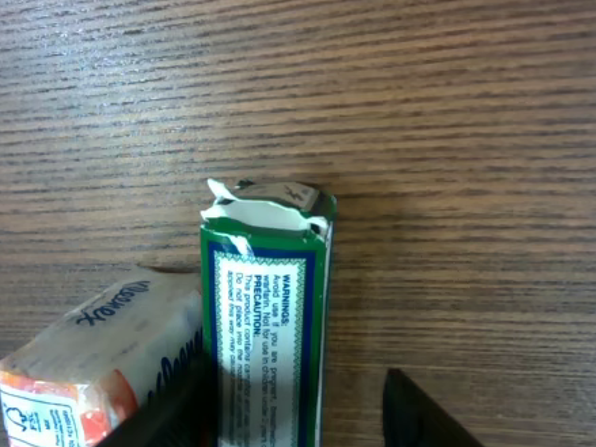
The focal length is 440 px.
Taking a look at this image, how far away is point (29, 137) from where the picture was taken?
121 mm

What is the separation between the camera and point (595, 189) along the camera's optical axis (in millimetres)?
100

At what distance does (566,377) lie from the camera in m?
0.112

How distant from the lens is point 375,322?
117mm

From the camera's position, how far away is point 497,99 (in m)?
0.098

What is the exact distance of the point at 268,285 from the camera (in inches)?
3.10

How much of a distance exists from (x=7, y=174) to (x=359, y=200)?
3.95 inches

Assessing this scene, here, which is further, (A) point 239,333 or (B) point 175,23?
(B) point 175,23

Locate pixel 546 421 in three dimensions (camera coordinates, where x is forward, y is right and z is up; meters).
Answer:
(0.116, 0.066, -0.052)

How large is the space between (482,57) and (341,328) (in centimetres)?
7.4

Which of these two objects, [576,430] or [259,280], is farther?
[576,430]

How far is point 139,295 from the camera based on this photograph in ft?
0.348

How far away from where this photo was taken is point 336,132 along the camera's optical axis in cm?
10.6

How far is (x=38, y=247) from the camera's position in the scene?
12.9cm

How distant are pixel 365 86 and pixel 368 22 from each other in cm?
1.4

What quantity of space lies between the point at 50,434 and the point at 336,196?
7.6 cm

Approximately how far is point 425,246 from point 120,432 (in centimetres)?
7.8

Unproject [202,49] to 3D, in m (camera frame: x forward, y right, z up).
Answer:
(0.107, -0.023, 0.042)

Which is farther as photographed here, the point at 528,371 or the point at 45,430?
the point at 528,371

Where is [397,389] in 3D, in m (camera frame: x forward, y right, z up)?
(0.082, 0.018, -0.031)

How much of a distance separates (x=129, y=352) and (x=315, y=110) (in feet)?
0.220
